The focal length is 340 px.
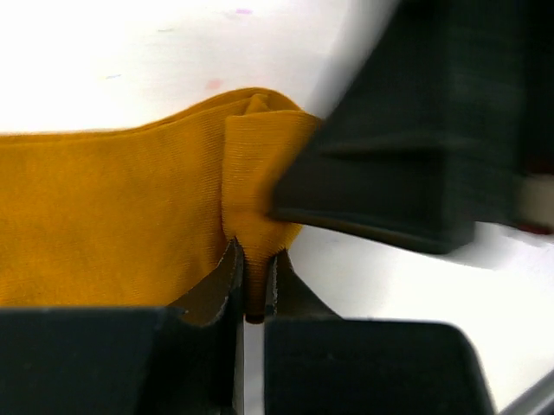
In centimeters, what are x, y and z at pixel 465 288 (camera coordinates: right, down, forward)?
(12.8, 5.3, 22.6)

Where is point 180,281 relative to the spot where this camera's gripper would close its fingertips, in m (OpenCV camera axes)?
(-0.036, 0.014, 0.000)

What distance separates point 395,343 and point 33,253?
0.14m

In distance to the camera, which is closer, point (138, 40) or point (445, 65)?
point (445, 65)

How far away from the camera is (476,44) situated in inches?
2.74

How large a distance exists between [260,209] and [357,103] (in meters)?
0.06

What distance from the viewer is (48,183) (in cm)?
13.1

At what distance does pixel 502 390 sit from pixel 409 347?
0.28m

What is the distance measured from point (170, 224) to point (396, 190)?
99mm

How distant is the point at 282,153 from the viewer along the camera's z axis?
5.21 inches

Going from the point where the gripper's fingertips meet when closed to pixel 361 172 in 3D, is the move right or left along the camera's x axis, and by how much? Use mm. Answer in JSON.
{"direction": "right", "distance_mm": 30}

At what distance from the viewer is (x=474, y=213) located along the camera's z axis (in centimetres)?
7.5

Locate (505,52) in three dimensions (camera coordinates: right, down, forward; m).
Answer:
(0.051, -0.035, 0.074)

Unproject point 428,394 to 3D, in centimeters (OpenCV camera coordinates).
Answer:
(1.3, 1.6, 2.9)

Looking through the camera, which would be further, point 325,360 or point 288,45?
point 288,45

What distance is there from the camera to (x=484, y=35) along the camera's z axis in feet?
0.23

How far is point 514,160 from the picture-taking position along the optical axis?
82 mm

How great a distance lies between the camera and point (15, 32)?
0.13 m

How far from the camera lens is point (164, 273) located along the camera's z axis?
0.15 meters

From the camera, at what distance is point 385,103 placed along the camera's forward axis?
90mm

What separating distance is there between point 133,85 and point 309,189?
0.305 ft

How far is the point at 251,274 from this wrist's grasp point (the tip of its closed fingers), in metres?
0.04

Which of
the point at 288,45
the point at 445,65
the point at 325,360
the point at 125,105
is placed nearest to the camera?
the point at 325,360

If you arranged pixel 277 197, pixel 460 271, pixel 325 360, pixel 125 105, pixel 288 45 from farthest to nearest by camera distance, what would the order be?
1. pixel 460 271
2. pixel 288 45
3. pixel 125 105
4. pixel 277 197
5. pixel 325 360

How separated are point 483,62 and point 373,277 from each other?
14.3cm

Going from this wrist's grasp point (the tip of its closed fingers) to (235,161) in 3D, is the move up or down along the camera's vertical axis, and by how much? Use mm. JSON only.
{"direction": "up", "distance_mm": 38}

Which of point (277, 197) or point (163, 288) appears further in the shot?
point (163, 288)
